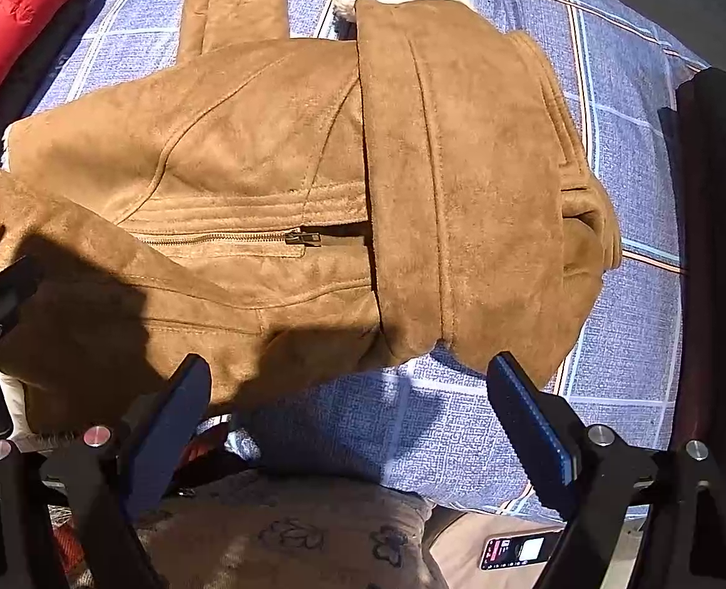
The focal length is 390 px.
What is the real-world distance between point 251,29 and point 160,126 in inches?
6.93

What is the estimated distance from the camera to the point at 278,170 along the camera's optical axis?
25.7 cm

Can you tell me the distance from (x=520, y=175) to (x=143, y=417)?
0.790ft

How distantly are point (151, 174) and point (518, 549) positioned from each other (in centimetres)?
69.4

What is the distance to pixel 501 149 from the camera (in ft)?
0.745

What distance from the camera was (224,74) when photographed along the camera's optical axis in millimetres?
245

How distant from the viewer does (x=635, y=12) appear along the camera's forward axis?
1.097 ft

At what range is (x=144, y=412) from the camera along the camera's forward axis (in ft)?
0.272

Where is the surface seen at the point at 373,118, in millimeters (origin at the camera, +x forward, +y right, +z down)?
(226, 7, -111)

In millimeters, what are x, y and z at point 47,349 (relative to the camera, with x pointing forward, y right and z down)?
(180, -195, 41)

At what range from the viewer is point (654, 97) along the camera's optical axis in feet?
1.106

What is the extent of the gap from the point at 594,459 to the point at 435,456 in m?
0.278

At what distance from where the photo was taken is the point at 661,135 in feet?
1.111

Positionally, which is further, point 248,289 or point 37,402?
point 248,289

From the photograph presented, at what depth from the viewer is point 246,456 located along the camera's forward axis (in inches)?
13.15

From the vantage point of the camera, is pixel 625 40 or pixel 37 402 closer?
pixel 37 402

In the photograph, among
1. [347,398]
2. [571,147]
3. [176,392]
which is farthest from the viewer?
[347,398]

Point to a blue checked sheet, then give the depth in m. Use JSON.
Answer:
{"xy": [587, 51], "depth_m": 0.337}

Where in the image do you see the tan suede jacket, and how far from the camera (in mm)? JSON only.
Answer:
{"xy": [249, 170], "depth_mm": 256}
